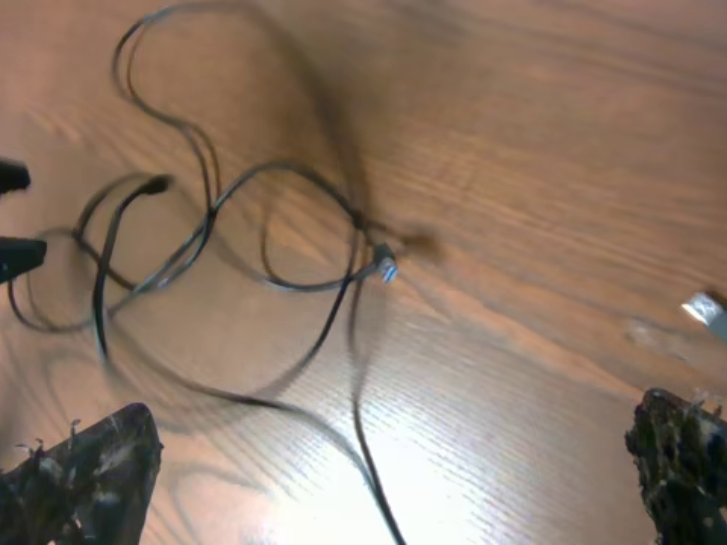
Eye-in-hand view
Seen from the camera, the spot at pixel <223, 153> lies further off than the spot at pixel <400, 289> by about 0.095 meters.
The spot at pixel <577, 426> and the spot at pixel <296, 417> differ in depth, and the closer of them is the spot at pixel <577, 426>.
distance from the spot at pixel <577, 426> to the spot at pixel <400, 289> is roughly 0.146 meters
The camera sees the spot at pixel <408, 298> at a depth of 0.353 meters.
